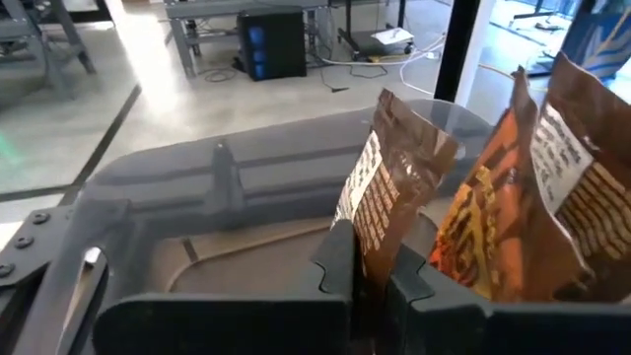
> Please estimate how far the spot at (323, 260) lies from the brown spice packet at pixel (388, 177). Answer in inches. Roughly is fine. Reply in plain English. Write "None" for anything that's not in the picture.
approx 1 inch
